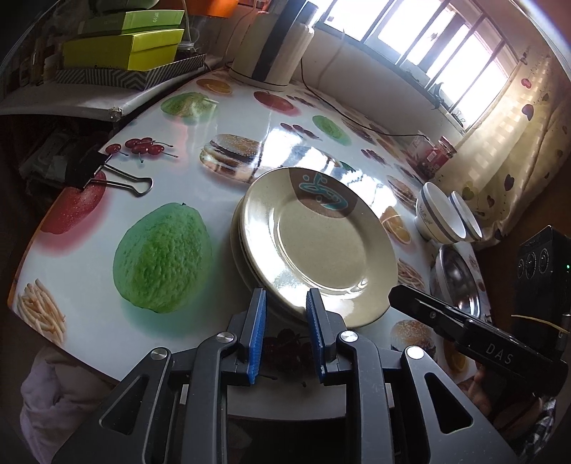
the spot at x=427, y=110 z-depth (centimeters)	56
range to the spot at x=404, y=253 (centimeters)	26
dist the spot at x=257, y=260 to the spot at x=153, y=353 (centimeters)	8
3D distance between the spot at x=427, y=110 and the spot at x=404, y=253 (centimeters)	67
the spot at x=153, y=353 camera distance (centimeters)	6
